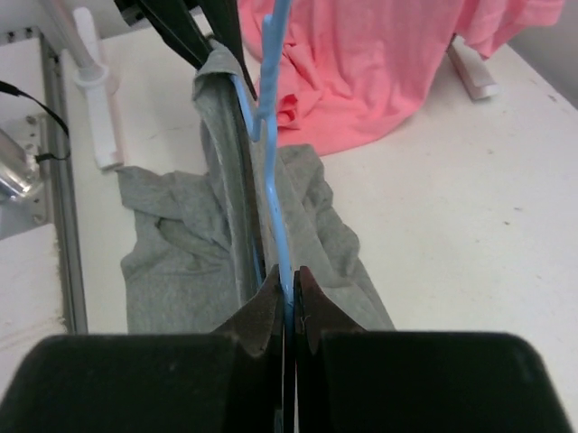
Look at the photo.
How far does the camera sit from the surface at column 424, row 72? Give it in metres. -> 0.428 metres
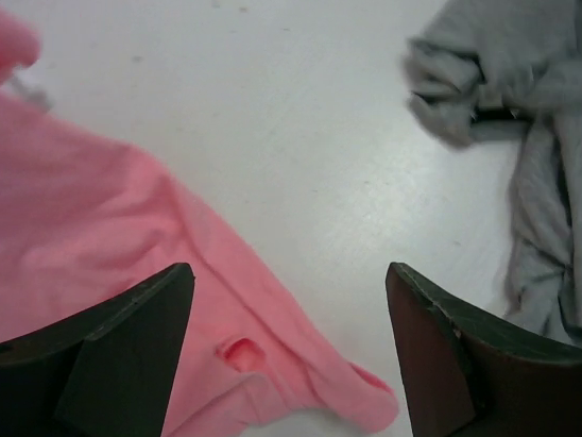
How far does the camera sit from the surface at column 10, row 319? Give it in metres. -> 0.268 metres
